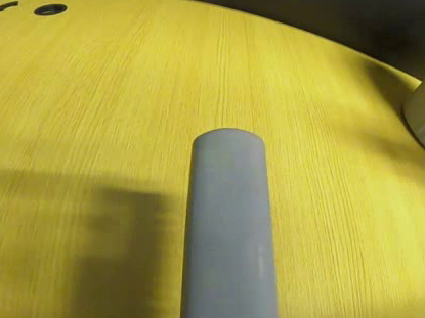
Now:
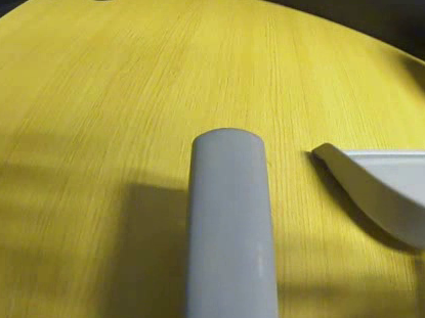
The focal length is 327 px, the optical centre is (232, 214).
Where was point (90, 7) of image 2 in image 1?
[37, 21]
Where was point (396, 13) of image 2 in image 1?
[363, 16]
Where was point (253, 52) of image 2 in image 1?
[204, 65]
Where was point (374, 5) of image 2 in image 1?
[339, 8]
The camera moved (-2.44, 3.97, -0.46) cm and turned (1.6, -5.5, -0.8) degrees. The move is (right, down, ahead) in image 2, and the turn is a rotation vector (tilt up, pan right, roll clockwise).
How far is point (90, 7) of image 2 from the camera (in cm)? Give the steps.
Match in image 1: (37, 21)
Lens distortion: too large to triangulate
Depth by eye ≈ 37.0 cm
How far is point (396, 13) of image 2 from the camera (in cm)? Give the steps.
Match in image 1: (363, 16)
Lens distortion: too large to triangulate
Depth by eye ≈ 47.7 cm
